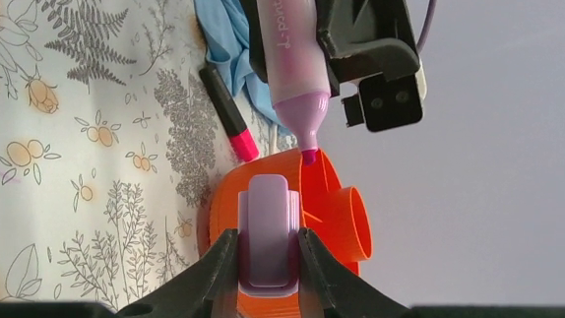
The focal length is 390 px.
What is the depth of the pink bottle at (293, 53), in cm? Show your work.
Actual size ≈ 2.1 cm
Endpoints: (266, 58), (320, 49)
Apparent size = √((320 − 266)² + (58 − 49)²) = 55 px
Distance from the camera = focal length × actual size ÷ apparent size = 390 × 2.1 ÷ 55 = 14.9 cm
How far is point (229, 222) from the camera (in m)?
0.292
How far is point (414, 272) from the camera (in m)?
0.660
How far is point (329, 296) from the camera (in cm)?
8.2
